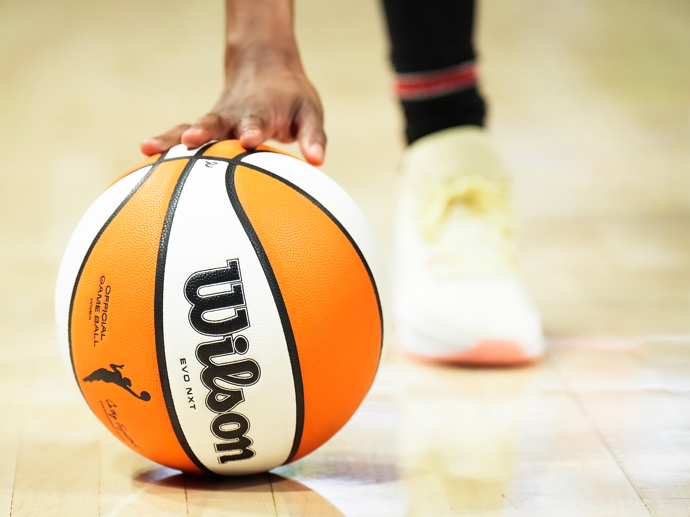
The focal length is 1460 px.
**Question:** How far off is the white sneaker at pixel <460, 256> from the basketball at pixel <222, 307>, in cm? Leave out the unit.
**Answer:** 41.7

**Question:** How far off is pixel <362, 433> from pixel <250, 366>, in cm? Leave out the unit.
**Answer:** 21.3

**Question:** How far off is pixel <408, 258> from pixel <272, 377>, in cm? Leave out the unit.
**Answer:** 42.3

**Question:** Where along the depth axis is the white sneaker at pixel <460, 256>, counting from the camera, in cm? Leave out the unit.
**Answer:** 131.0

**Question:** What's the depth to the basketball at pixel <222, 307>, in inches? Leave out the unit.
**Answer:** 37.2

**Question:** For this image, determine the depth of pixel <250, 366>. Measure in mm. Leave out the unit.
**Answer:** 949

